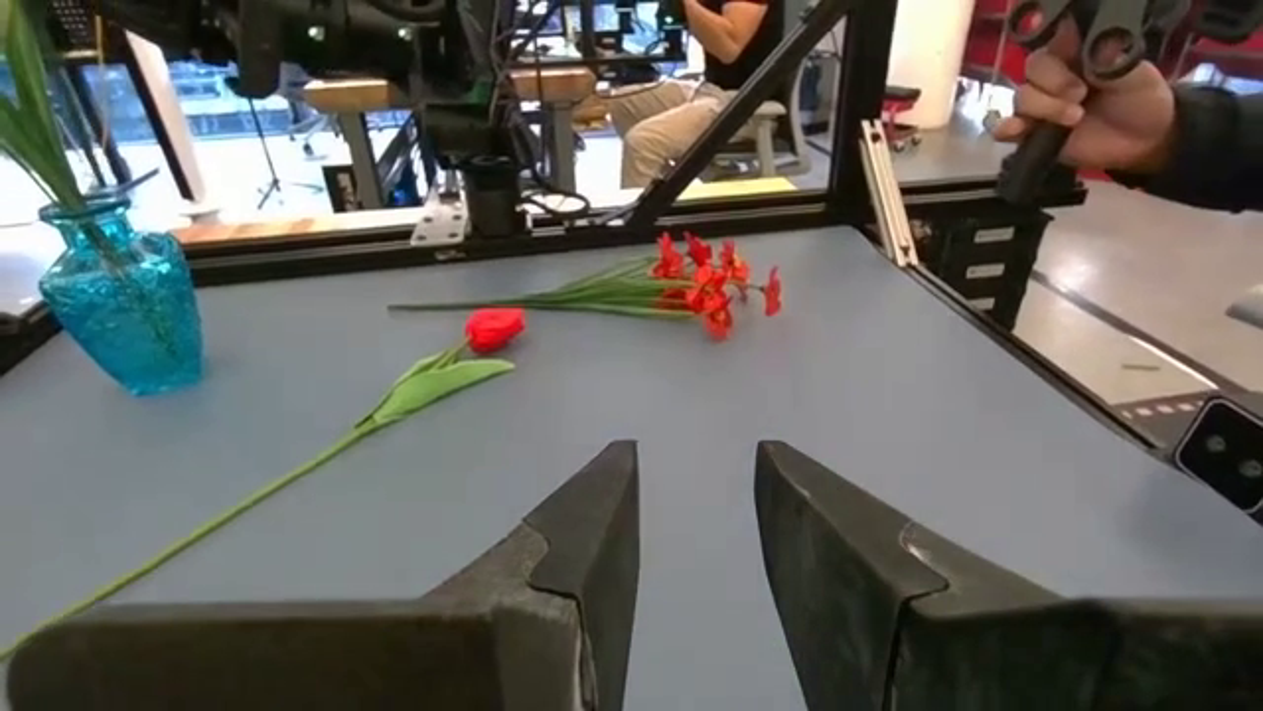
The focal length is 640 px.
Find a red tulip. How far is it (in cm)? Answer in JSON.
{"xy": [494, 326], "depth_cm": 46.0}
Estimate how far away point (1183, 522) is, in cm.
31.3
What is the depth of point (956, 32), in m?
4.208
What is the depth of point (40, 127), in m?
0.352
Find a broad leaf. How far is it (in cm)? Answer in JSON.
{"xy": [423, 386], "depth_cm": 41.5}
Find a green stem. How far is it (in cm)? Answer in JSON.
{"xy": [358, 433], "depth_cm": 38.8}
